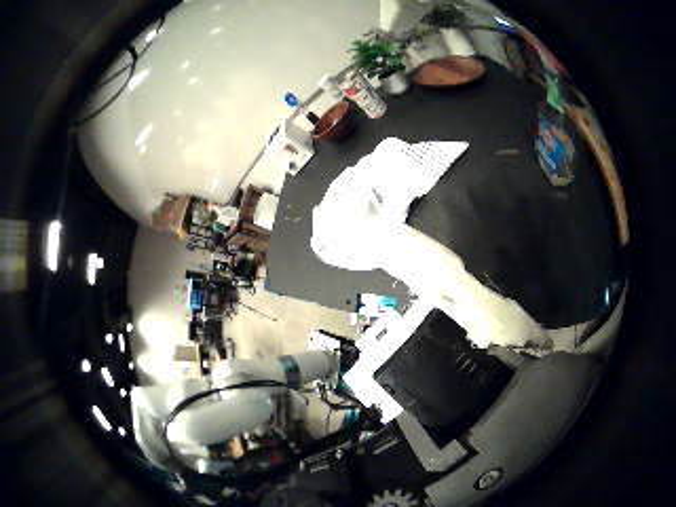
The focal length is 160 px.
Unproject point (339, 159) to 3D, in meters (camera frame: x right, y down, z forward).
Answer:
(0.008, -0.329, 0.533)

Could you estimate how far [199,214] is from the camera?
1110 millimetres

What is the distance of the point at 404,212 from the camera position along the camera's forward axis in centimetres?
28.1

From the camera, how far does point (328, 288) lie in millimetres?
410

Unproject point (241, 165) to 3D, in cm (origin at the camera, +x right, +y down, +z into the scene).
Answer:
(-80.6, -71.8, 113.5)

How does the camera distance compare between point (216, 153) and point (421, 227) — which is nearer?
point (421, 227)

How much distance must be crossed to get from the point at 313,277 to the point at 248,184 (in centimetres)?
142.2

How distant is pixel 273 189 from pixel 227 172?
47.9cm

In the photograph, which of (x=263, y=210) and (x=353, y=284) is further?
(x=263, y=210)

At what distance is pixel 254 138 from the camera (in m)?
0.880

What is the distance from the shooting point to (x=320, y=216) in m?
0.399

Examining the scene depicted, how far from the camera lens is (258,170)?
119.1cm

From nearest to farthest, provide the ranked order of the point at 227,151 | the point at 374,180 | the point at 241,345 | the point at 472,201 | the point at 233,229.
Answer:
the point at 472,201 < the point at 374,180 < the point at 227,151 < the point at 233,229 < the point at 241,345

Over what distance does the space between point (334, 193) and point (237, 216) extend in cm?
120.3

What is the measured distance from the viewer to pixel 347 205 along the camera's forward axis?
0.331m

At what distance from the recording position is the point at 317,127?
55.0cm

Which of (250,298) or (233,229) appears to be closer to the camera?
(233,229)

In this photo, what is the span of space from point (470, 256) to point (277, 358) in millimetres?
471

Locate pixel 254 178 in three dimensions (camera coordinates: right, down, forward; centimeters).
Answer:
(-75.6, -66.0, 129.6)

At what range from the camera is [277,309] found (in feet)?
6.474

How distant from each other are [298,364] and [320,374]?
0.245 ft

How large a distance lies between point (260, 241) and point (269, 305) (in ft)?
3.769

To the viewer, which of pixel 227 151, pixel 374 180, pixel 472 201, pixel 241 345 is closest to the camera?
pixel 472 201
